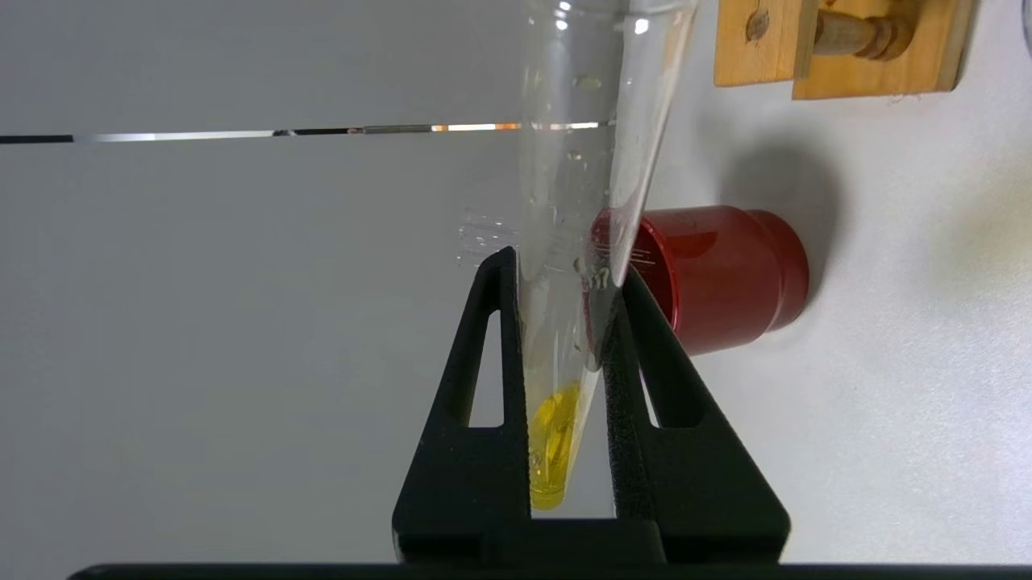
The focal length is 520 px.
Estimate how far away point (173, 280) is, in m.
0.326
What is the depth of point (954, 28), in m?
0.191
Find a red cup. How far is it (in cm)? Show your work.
Position in the image: (718, 258)
Opposite edges: (716, 206), (726, 347)
Size in pixels = sqrt((726 - 716)**2 + (347 - 206)**2) = 141 px
True size ~ 7.3 cm
Depth = focal length * true size / size in pixels = 520 * 7.3 / 141 = 26.9 cm
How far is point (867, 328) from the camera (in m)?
0.247
